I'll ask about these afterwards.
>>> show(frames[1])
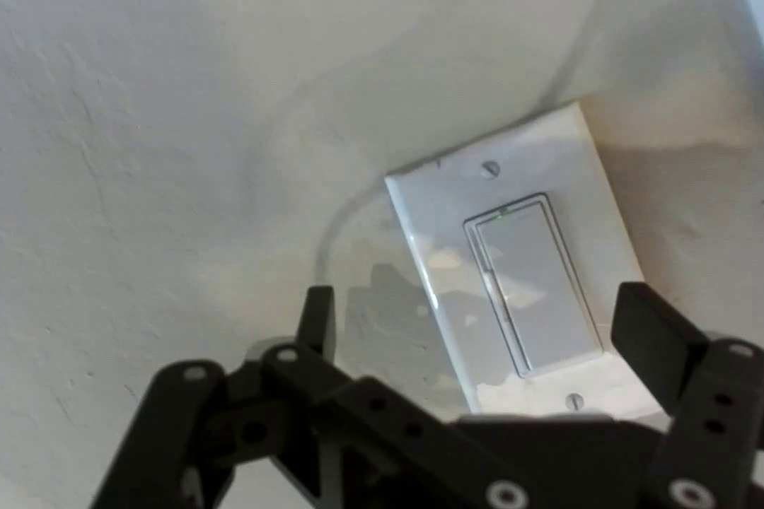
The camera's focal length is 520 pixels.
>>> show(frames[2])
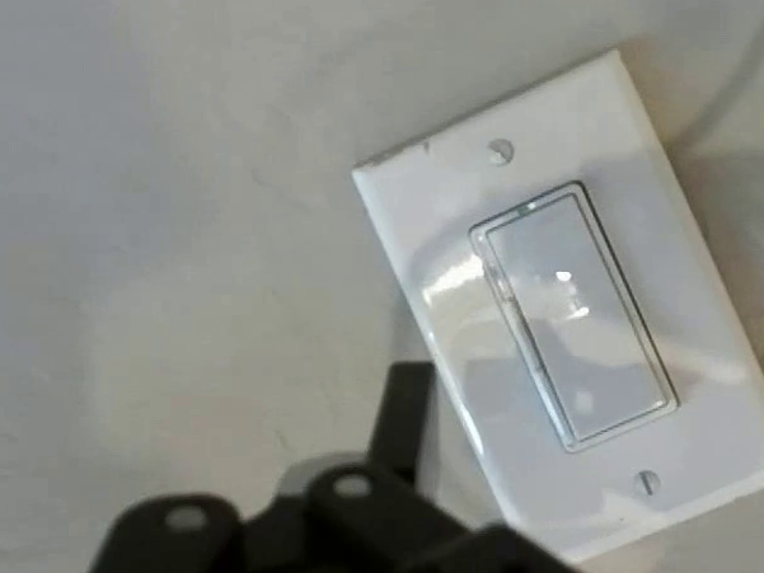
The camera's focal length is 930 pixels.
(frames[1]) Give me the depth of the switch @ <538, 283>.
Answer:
19.7 centimeters
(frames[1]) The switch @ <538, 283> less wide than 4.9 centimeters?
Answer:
yes
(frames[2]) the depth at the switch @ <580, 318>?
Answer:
24.5 centimeters
